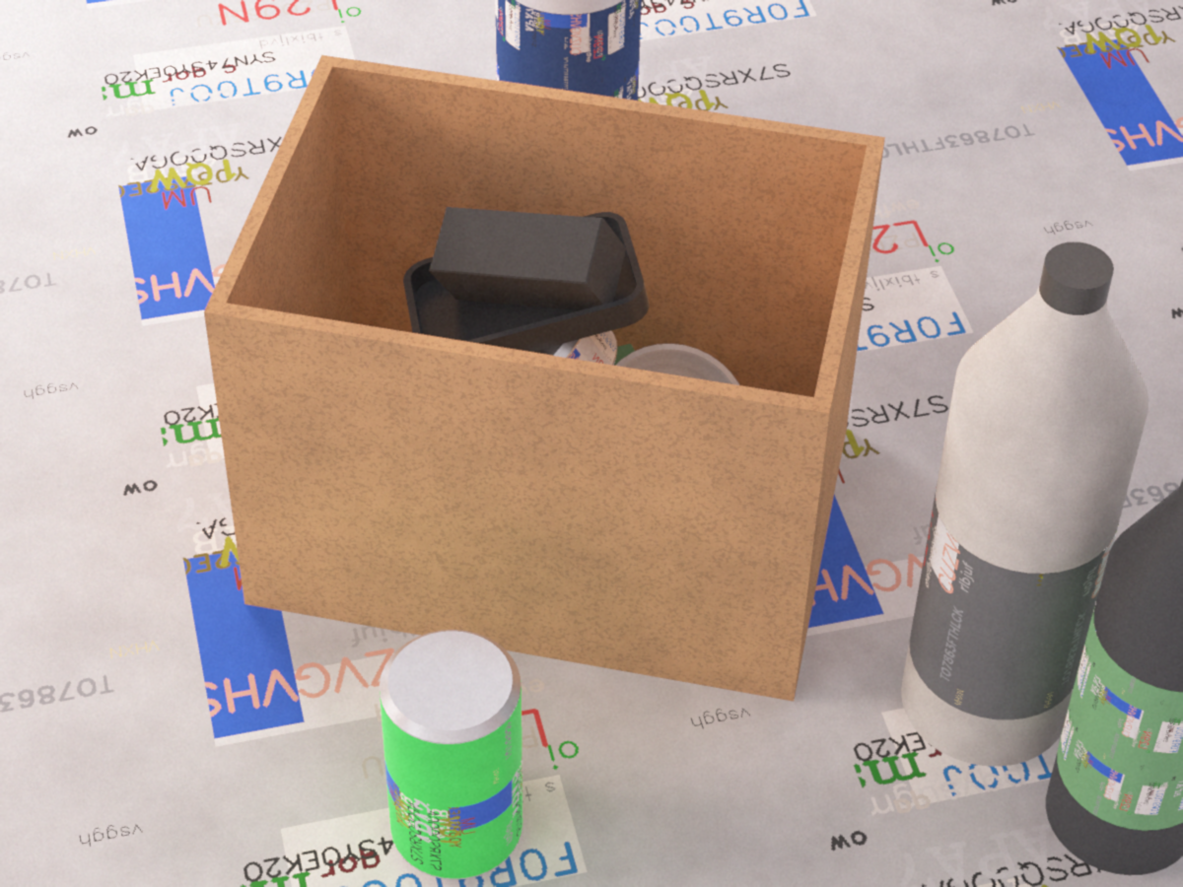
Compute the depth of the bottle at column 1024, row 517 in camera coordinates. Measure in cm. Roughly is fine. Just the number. 113
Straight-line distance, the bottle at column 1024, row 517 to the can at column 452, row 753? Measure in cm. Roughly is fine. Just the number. 28
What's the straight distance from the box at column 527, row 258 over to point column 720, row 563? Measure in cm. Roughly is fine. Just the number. 18
